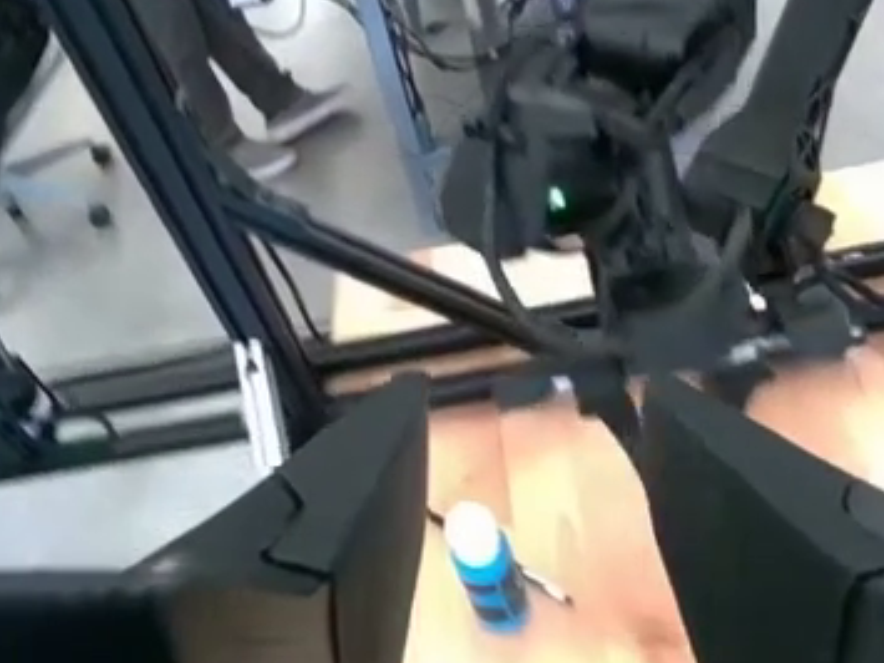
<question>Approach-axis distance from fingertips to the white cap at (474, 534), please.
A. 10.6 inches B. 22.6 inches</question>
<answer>A.</answer>
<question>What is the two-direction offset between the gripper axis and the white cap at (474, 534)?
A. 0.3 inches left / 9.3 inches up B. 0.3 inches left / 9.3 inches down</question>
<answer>B.</answer>
